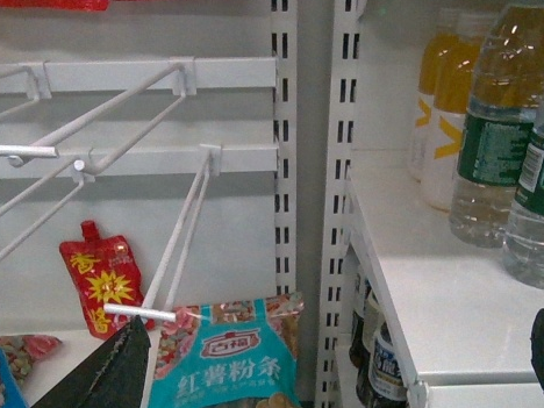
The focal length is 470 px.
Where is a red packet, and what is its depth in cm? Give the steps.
Position in the image: (105, 273)
Endpoints: (75, 287), (135, 265)
Span in the image = sqrt((135 - 75)**2 + (287 - 265)**2) = 64 px
Actual span ~ 8.6 cm
Depth = focal length * actual span / span in the image = 470 * 8.6 / 64 = 63.2 cm
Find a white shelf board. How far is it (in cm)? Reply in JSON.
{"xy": [459, 316], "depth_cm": 33.5}
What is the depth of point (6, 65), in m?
0.457
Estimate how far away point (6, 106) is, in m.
0.495
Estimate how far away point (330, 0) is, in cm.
49.9
